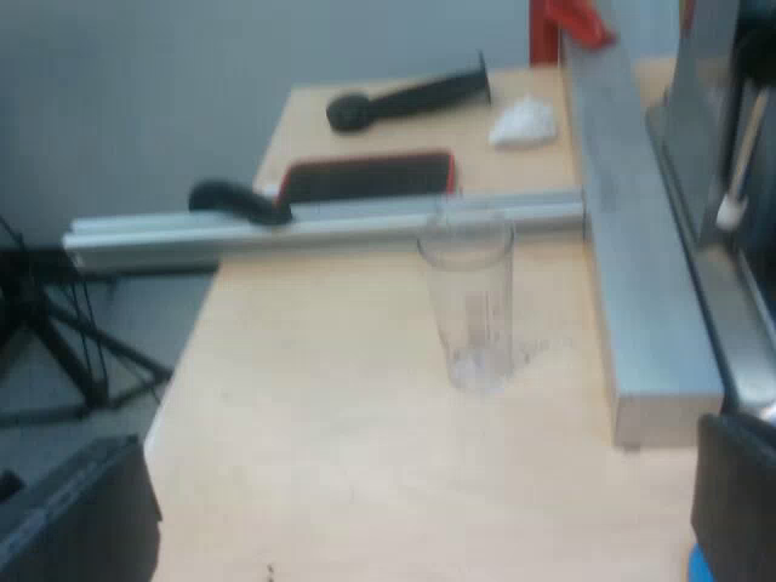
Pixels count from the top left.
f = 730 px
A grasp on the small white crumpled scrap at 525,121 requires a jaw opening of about 5.1 cm.
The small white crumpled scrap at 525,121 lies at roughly 63.6 cm from the camera.
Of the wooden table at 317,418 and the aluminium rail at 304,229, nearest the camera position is the wooden table.
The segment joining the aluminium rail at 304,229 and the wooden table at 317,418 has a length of 16.7 cm.
